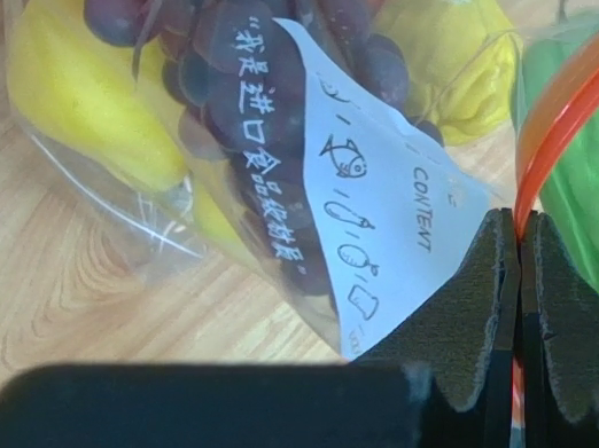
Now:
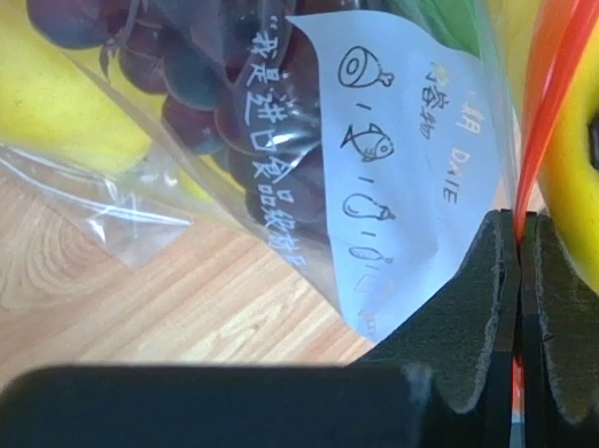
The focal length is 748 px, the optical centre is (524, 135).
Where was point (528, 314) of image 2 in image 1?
on the gripper
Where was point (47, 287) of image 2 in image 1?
[100, 287]
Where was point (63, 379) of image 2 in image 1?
on the gripper
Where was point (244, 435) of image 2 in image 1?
on the gripper
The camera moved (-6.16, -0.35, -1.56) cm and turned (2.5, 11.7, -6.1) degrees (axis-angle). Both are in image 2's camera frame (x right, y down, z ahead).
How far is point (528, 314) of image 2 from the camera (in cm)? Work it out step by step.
Same point in image 1: it moves with the camera, so can't triangulate
Depth ≈ 9.5 cm
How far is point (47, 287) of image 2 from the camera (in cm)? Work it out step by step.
Same point in image 1: (100, 287)
Lens distortion: too large to triangulate
Depth ≈ 27.8 cm
